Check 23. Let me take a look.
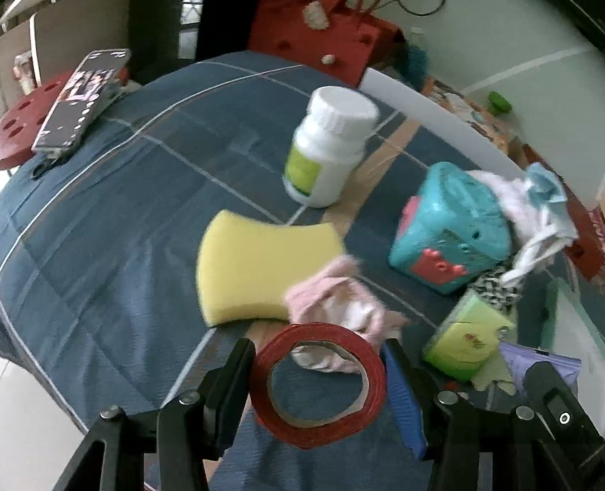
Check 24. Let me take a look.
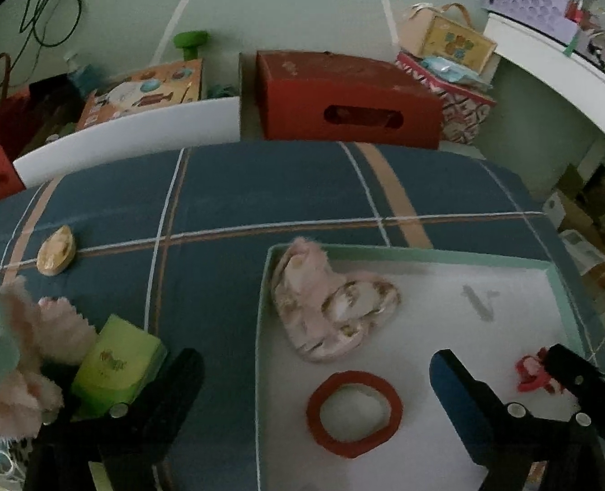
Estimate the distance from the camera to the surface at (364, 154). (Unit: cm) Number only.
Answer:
33.1
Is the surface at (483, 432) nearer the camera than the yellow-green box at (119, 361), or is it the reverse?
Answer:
surface at (483, 432)
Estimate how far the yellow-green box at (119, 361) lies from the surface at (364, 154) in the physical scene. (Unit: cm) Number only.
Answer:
32.9
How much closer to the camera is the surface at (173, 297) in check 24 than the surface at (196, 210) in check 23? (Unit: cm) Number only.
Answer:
2.9
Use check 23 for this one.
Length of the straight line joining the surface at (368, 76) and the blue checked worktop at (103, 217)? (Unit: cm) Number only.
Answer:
50.6
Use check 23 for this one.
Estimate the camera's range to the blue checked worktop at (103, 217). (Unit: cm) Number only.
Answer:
19.0
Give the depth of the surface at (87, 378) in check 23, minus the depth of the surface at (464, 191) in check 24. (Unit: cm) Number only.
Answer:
-18.4
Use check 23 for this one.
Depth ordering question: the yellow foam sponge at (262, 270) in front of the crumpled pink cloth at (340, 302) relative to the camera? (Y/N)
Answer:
N.
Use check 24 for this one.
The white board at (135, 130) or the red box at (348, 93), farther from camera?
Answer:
red box
